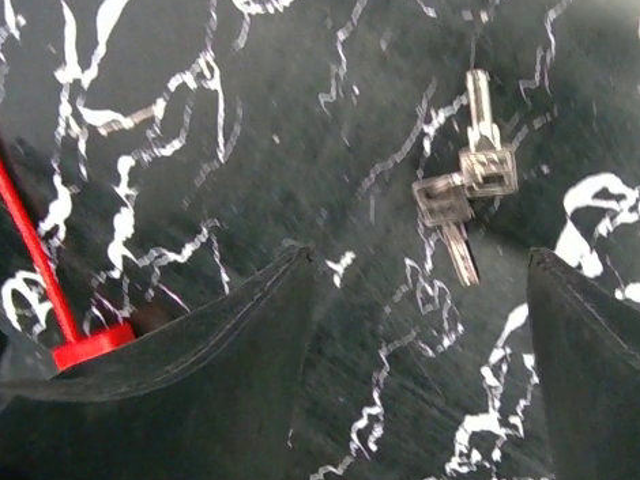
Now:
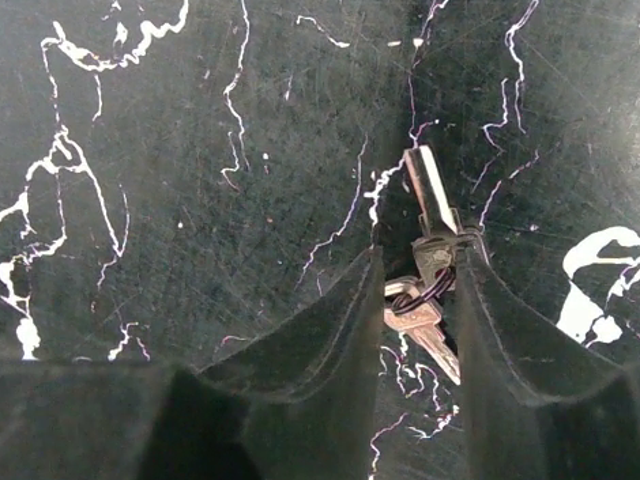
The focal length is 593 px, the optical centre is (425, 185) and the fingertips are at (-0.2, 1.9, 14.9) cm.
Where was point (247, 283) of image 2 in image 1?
[315, 194]
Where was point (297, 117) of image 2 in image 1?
[387, 62]
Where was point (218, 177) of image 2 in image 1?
[317, 104]
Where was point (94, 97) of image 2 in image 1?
[241, 31]
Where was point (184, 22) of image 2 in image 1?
out of view
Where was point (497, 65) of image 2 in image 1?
[537, 40]
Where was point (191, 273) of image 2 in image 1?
[273, 182]
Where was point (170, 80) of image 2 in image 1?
[301, 25]
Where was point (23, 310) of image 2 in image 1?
[128, 201]
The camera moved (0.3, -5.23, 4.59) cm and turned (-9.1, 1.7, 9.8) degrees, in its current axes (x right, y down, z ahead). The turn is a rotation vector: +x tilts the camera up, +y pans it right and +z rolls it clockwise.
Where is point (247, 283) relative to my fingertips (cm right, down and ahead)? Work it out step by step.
Same point in image 1: (315, 194)
Lens distortion: small
Without the rotation = (315, 194) rotated by (9.1, -1.7, -9.8) degrees = (291, 120)
Parallax in y = 120 - 283 = -163 px
Pixels from centre = 120 - 185 = -65 px
Depth = (focal length × move down - pixels from centre × move ahead) / parallax = (593 × (-5.23) - (-65) × 4.59) / (-163) = (-3101.39 - (-298.35)) / (-163) = -2803.04 / (-163) = 17.2 cm
Right of the camera = (x - centre x) × depth / focal length = (247 - 425) × 17.2 / 593 = -5.2 cm
Down from the camera = (y - centre y) × depth / focal length = (283 - 185) × 17.2 / 593 = 2.8 cm
Offset = (right, down, depth) - fingertips = (-5.2, 2.8, 17.2) - (-0.2, 1.9, 14.9) = (-5.0, 0.9, 2.3) cm
If I closed now, would that point be between the fingertips? no
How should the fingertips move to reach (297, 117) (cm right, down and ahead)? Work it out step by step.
Same point in image 1: (387, 62)
Lens distortion: small
Without the rotation = (387, 62) rotated by (9.1, -1.7, -9.8) degrees = (337, -30)
Parallax in y = -30 - 117 = -147 px
Pixels from centre = -30 - 185 = -215 px
Depth = (focal length × move down - pixels from centre × move ahead) / parallax = (593 × (-5.23) - (-215) × 4.59) / (-147) = (-3101.39 - (-986.85)) / (-147) = -2114.54 / (-147) = 14.4 cm
Right of the camera = (x - centre x) × depth / focal length = (297 - 425) × 14.4 / 593 = -3.1 cm
Down from the camera = (y - centre y) × depth / focal length = (117 - 185) × 14.4 / 593 = -1.7 cm
Offset = (right, down, depth) - fingertips = (-3.1, -1.7, 14.4) - (-0.2, 1.9, 14.9) = (-2.9, -3.6, -0.5) cm
If I closed now, would that point be between the fingertips? no
